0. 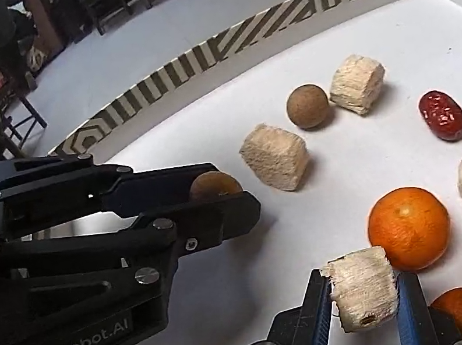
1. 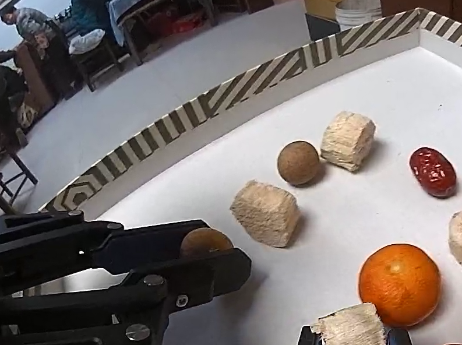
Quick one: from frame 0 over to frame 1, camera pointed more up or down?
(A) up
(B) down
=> (A) up
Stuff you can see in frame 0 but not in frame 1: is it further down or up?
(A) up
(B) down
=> (B) down
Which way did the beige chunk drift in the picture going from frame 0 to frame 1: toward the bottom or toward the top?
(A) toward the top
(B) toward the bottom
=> (B) toward the bottom
